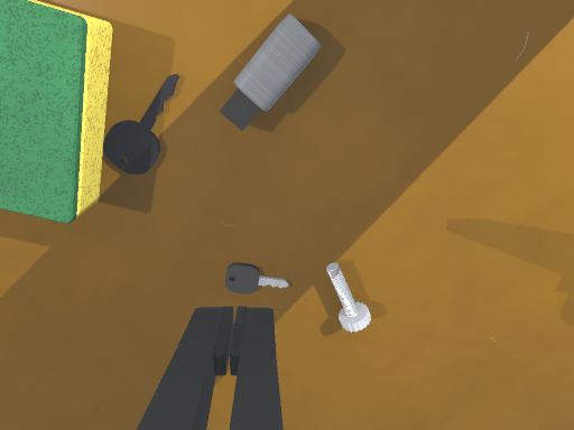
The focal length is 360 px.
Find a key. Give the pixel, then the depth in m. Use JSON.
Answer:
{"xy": [138, 136], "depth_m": 0.185}

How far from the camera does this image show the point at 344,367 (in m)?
0.257

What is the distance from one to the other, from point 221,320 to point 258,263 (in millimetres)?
137

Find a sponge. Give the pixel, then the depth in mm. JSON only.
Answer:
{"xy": [52, 109], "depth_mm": 152}

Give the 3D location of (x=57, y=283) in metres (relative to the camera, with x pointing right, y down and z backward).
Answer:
(-0.141, 0.042, -0.223)

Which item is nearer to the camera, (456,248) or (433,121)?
(433,121)

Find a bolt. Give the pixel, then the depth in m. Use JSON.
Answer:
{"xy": [351, 311], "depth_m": 0.221}

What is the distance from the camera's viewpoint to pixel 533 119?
19.0 centimetres

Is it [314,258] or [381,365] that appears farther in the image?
[381,365]

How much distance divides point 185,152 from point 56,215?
0.068 m

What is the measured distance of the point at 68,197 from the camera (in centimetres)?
16.8

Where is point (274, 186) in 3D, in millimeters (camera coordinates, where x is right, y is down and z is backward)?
(-7, -16, -201)

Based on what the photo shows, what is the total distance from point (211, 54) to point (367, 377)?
9.17 inches

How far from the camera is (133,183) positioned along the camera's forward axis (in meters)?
0.199

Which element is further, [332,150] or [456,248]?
[456,248]

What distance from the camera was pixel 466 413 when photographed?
280mm

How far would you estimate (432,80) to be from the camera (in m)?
0.181

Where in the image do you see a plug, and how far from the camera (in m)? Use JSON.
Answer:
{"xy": [270, 71], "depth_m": 0.161}

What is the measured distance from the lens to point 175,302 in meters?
0.231

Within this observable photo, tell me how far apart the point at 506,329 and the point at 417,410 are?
91 millimetres

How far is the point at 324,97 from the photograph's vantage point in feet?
0.601
